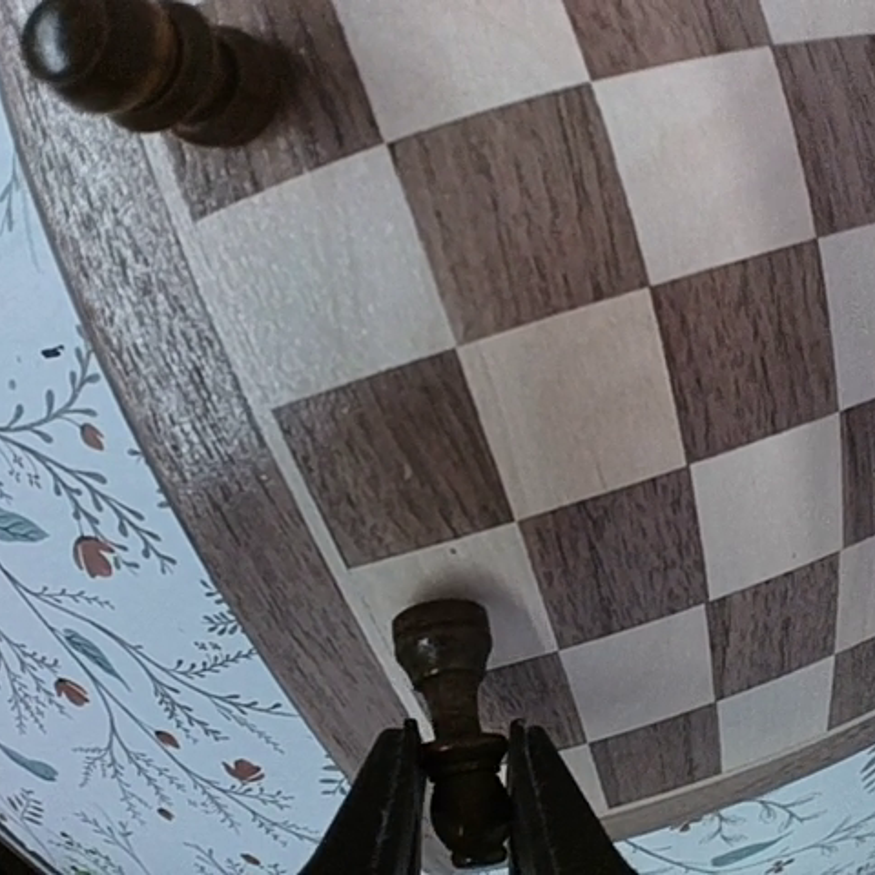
Give me the side offset to the pawn, measured from the fingertips.
Options: 2.8 centimetres to the left | 2.8 centimetres to the right
2.8 centimetres to the left
Using the camera on my hand, how far up or down is the pawn from where I point?
Options: 9.8 centimetres up | 9.8 centimetres down
9.8 centimetres up
